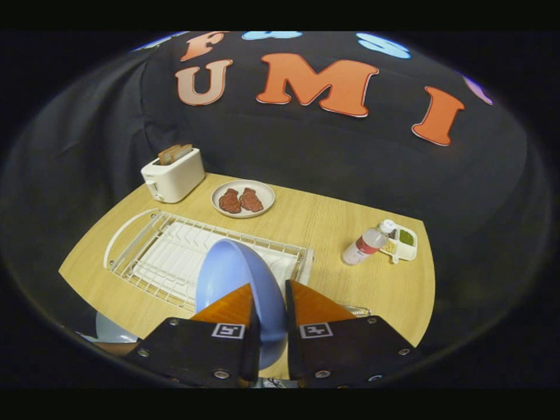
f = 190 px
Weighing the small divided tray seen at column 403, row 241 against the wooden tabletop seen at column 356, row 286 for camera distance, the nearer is the wooden tabletop.
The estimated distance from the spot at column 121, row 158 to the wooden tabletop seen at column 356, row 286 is 44.2 inches.
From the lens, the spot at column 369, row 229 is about 14.4 inches away.
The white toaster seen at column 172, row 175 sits 18.2 inches from the camera.
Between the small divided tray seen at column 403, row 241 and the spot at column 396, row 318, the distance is 10.4 inches.
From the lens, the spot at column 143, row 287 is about 13.1 inches away.
